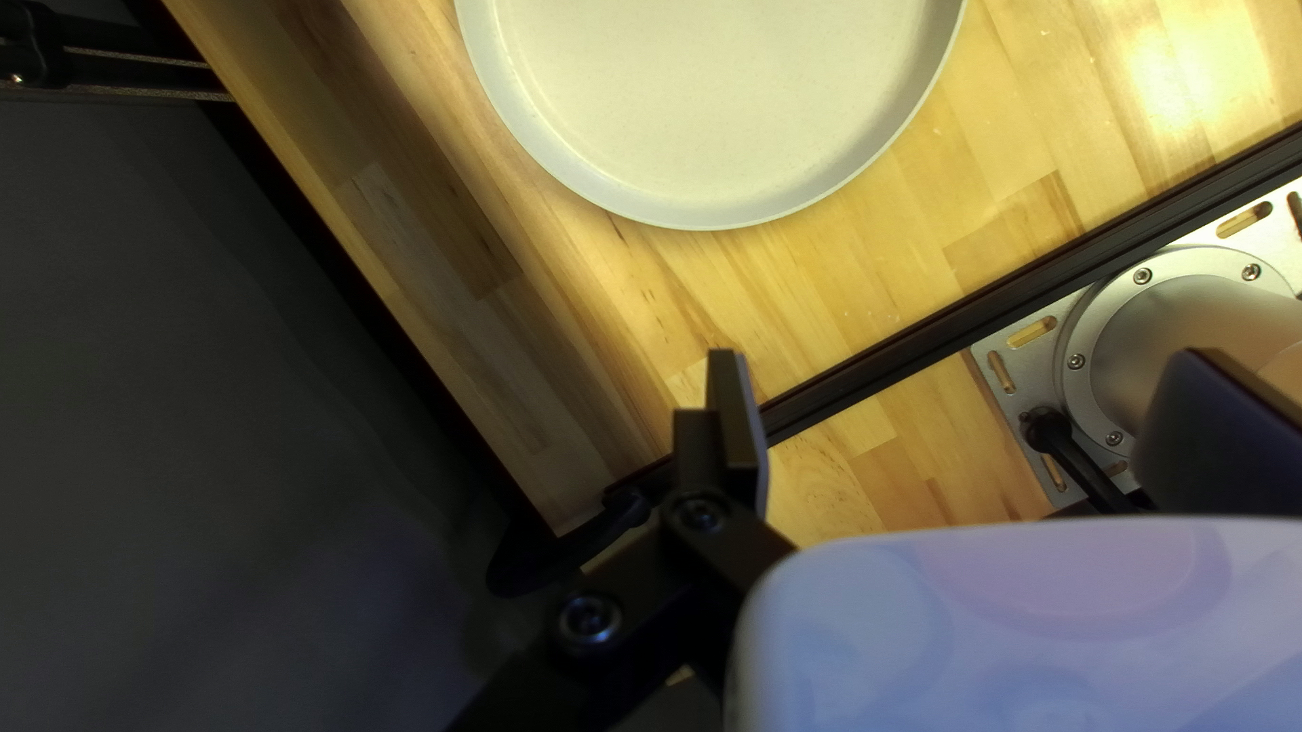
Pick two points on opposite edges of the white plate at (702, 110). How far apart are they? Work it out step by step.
Actual span ~ 21.2 cm
Edges: (500, 114), (912, 114)
Span in the image = 912 - 500 = 412 px
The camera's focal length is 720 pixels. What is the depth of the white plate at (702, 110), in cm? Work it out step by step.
Depth = focal length * actual span / span in the image = 720 * 21.2 / 412 = 37.0 cm
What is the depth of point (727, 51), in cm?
37.3
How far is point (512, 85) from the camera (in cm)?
37.9
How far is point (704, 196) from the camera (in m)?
0.397
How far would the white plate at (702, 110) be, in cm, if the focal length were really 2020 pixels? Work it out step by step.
Depth = focal length * actual span / span in the image = 2020 * 21.2 / 412 = 103.9 cm
